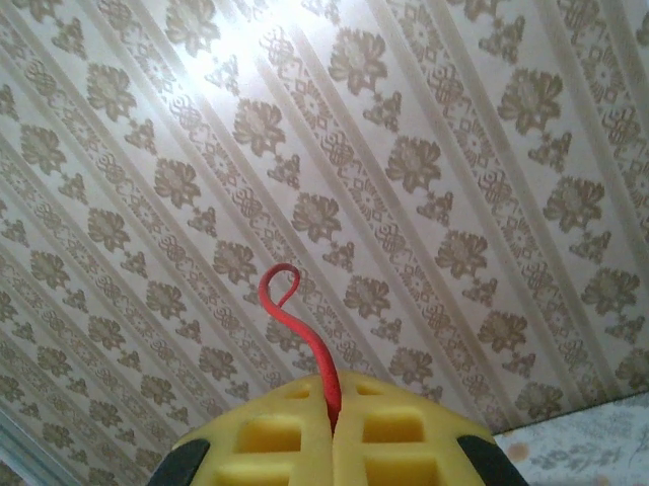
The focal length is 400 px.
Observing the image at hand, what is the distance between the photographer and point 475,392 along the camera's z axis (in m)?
0.594

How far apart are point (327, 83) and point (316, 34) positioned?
0.052m

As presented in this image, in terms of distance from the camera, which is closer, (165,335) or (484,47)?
(484,47)

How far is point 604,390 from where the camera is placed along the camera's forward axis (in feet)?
1.835

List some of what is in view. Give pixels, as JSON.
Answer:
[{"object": "red cable", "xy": [304, 335]}]

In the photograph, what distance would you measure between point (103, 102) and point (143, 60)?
0.081 metres

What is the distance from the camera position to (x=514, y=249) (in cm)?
49.9

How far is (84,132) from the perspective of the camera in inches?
20.52

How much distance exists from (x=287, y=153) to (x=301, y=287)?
19.0 centimetres

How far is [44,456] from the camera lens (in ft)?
2.627

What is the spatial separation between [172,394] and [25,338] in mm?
278

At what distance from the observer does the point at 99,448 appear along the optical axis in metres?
0.781

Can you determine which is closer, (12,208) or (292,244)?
(292,244)

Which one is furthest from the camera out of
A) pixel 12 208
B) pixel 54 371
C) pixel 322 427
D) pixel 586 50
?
pixel 54 371

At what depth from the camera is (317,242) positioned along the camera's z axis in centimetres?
53.5

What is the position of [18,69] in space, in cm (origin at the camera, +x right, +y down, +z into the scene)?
(-39.5, -22.2, 50.1)

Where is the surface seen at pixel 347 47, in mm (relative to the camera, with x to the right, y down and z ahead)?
(22, -217, 436)

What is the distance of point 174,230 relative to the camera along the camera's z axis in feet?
1.838
